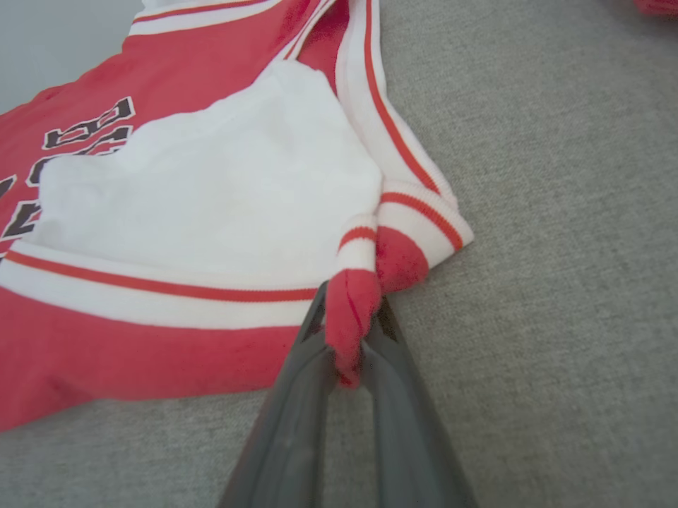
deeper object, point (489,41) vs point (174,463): Point (489,41).
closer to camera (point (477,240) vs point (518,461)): Point (518,461).
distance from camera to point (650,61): 4.6 inches.
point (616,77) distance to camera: 4.6 inches.
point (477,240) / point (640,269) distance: 1.7 inches.
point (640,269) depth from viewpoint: 3.4 inches.
